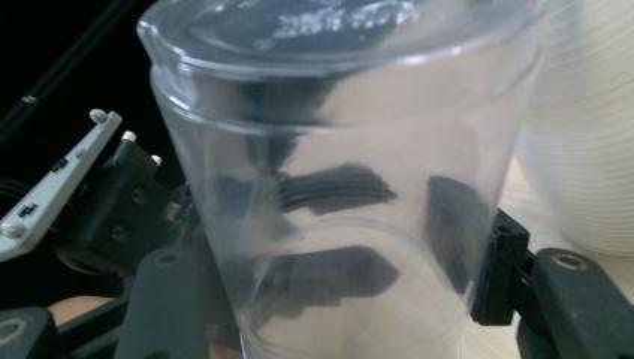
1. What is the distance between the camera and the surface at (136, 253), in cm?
14.8cm
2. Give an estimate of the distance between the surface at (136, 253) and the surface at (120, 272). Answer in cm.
1.0cm
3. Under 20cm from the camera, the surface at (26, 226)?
yep
